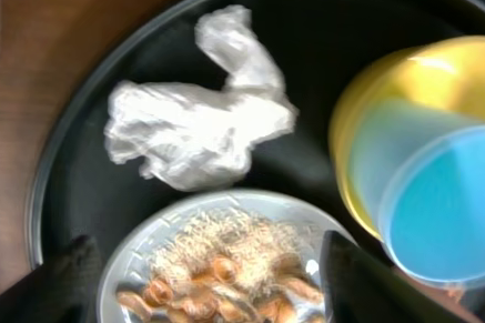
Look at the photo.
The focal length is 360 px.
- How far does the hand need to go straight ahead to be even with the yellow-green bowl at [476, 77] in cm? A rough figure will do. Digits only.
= 12
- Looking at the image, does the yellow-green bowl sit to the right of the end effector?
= yes
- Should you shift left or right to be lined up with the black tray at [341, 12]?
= right
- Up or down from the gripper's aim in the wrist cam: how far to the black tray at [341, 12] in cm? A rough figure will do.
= 4 up
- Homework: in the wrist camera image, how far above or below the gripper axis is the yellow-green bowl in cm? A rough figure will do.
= 1 up
